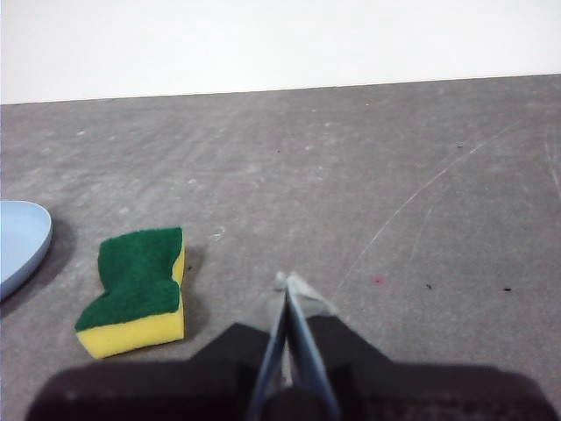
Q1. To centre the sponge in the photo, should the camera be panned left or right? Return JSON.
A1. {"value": "left"}

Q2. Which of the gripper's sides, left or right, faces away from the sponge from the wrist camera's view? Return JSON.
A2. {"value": "right"}

